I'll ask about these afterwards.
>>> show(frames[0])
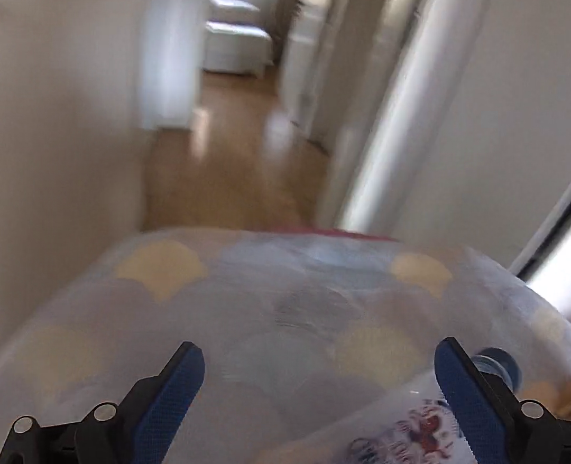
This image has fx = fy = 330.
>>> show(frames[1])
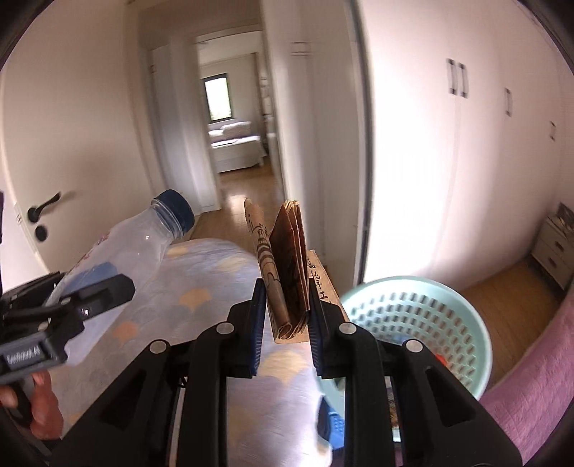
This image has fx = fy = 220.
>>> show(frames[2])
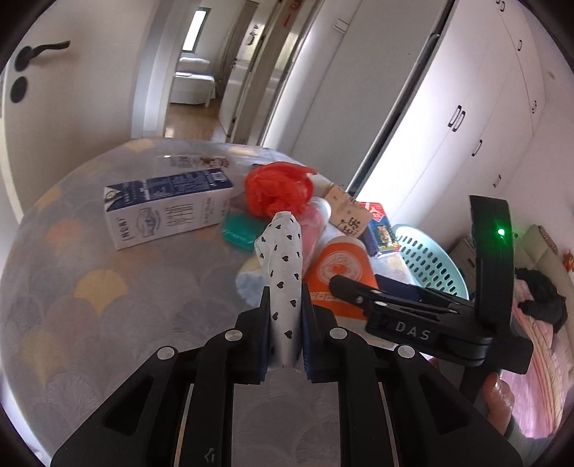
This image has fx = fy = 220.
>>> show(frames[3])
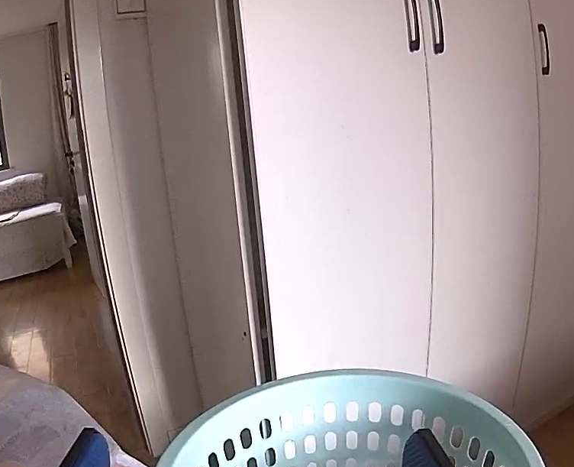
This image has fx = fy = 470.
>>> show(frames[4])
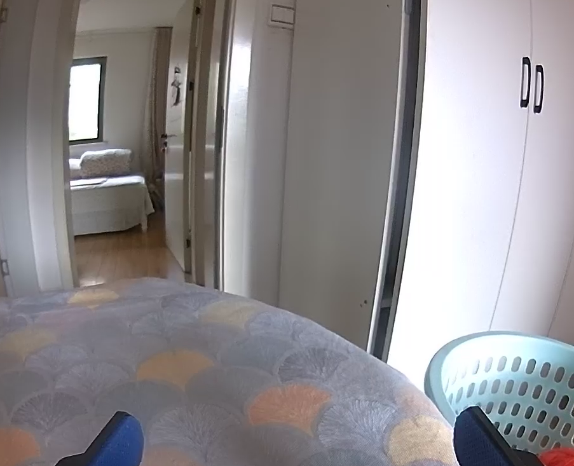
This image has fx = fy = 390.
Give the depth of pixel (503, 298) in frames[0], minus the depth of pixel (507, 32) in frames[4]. -426 mm.
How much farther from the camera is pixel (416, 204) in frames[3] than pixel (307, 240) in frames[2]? 608 mm.
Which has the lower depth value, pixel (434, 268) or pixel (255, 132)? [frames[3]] Pixel (255, 132).
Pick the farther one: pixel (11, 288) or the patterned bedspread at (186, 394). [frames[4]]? Pixel (11, 288).
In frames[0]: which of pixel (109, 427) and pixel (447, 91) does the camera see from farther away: Pixel (447, 91).
